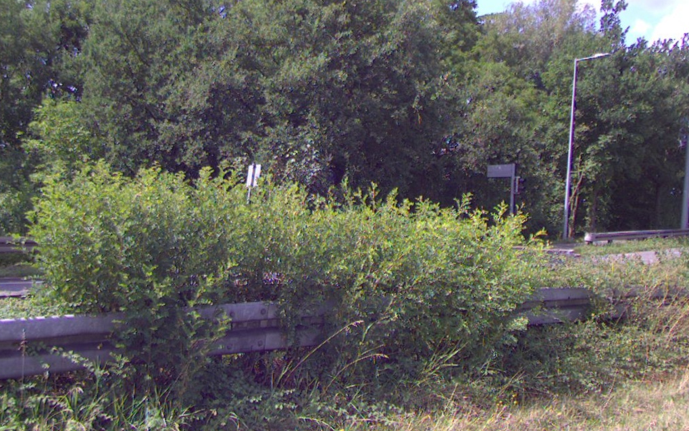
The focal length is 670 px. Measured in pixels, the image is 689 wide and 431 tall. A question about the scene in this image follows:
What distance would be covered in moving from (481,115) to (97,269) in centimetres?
2782

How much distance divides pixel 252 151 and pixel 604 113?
21332 mm

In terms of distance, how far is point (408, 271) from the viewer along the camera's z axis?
14.6 ft

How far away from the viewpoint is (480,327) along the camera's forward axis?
5197 millimetres

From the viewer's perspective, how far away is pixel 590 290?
6.13 metres

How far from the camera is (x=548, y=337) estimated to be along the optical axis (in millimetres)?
5642

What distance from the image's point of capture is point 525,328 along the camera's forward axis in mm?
5660

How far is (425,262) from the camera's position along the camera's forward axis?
4.43 metres

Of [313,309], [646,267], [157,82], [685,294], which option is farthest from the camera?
[157,82]

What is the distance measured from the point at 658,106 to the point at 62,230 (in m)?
38.1

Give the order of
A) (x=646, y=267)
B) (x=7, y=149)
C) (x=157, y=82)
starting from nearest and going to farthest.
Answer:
(x=646, y=267) → (x=157, y=82) → (x=7, y=149)

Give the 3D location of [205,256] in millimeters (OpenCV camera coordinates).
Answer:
(-829, 234, 3857)

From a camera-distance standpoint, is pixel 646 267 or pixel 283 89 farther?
pixel 283 89

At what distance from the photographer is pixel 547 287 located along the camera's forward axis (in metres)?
5.93

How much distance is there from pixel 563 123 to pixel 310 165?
2122 cm

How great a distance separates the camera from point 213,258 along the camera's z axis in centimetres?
383

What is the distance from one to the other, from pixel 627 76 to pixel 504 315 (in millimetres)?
33556

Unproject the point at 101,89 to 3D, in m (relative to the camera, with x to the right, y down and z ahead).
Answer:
(-9.39, -4.68, 24.77)

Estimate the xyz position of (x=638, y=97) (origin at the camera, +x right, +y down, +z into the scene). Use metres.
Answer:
(14.37, -5.64, 35.39)

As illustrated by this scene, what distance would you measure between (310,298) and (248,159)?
1434cm

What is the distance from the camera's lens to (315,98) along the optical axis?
2206 centimetres

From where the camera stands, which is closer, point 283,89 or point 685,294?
point 685,294

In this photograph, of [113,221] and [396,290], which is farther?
[396,290]
